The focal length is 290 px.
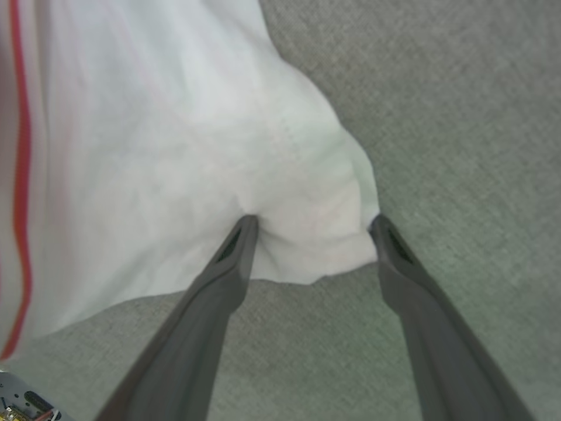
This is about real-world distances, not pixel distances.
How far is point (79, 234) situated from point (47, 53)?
0.192ft

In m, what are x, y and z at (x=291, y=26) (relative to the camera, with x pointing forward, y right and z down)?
(0.075, 0.003, -0.049)

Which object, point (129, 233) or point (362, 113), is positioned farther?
point (129, 233)

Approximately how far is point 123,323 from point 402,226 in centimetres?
10.9

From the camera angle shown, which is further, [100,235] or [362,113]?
[100,235]

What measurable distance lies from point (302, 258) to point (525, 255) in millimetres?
75

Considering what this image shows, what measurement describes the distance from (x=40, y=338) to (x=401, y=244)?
0.151 m

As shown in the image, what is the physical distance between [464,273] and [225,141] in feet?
0.290

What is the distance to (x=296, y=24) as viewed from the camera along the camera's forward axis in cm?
7.5

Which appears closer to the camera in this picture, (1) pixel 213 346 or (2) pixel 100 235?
(1) pixel 213 346

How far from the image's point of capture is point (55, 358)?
128 millimetres

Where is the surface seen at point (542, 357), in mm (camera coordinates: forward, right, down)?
(97, 100, 57)

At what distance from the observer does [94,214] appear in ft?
0.337

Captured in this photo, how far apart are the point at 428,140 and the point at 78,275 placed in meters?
0.129

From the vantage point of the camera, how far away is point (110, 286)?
10.8cm

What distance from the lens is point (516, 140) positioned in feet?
0.251

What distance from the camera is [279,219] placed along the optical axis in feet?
0.307

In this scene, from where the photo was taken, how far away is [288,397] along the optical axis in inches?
4.46

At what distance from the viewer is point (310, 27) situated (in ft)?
0.244

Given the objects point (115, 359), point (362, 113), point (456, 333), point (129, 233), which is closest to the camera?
point (456, 333)

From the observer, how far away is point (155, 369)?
0.059 metres

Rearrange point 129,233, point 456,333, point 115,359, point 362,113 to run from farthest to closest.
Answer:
point 115,359
point 129,233
point 362,113
point 456,333

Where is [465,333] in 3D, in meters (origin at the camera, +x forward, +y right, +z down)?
(0.059, 0.041, 0.027)
